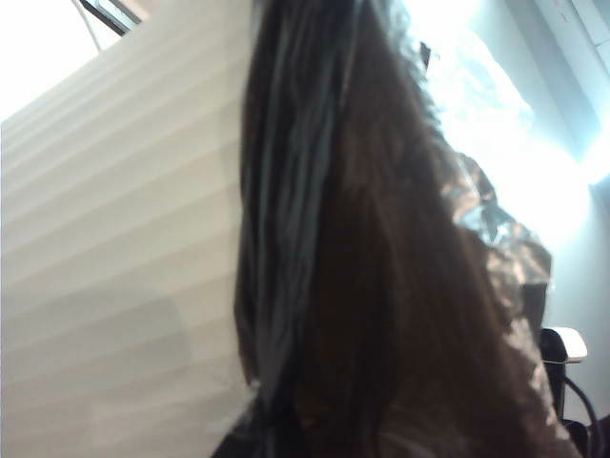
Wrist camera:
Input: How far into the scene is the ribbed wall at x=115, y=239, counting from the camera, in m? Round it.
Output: Somewhere near 0.11 metres.
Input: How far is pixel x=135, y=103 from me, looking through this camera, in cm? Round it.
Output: Maybe 12 centimetres.
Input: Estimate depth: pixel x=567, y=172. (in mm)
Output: Looks like 4713 millimetres.
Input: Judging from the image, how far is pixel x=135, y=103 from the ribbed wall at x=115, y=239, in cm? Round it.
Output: About 4 centimetres, straight-line.
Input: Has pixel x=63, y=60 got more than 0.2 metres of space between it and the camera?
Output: yes
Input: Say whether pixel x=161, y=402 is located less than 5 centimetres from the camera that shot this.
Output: no
